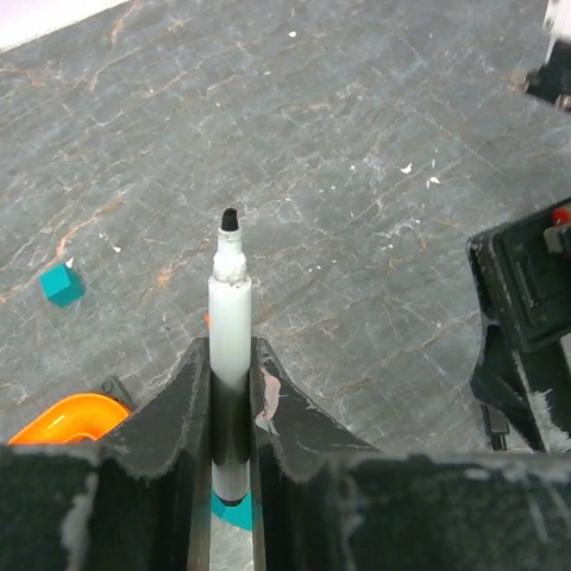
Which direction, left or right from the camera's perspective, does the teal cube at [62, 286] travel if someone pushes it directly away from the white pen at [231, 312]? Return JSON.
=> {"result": "left"}
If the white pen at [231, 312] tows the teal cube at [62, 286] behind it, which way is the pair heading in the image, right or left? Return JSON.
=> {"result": "right"}
